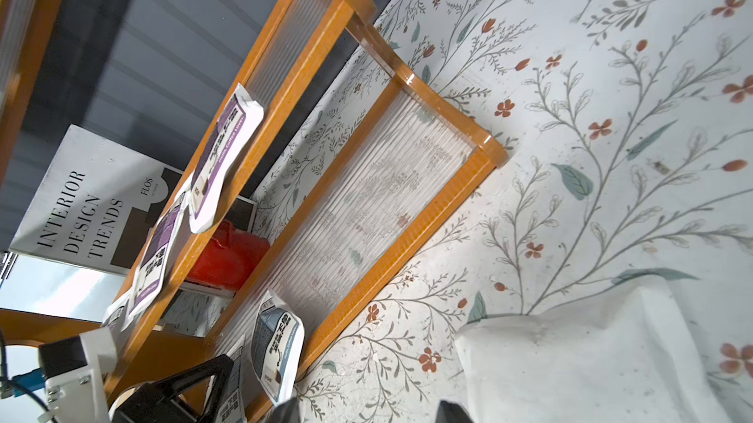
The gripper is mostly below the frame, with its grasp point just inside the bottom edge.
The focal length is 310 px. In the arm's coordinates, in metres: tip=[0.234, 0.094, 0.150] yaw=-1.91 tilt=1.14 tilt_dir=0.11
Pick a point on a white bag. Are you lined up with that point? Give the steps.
White bag: at (594, 405)
Where the gripper would land if lowered straight down: (534, 422)
Error right in the image: about 0.031 m
Error up in the image: about 0.008 m
Image right, in the arm's axes = (cos(yaw), sin(yaw)) = (cos(-1.91), sin(-1.91)) = (-0.333, -0.943)
Image up, in the arm's axes = (-sin(yaw), cos(yaw)) = (0.943, -0.333)
Move = error right * image right + error up * image up = 0.031 * (-0.333, -0.943) + 0.008 * (0.943, -0.333) = (-0.003, -0.032) m
Goal = tip + move = (0.234, 0.094) + (-0.003, -0.032) = (0.231, 0.062) m
Distance to move = sqrt((-0.003)^2 + (-0.032)^2) = 0.032 m
Lined up (within 0.02 m)? 0.032 >= 0.02, so no
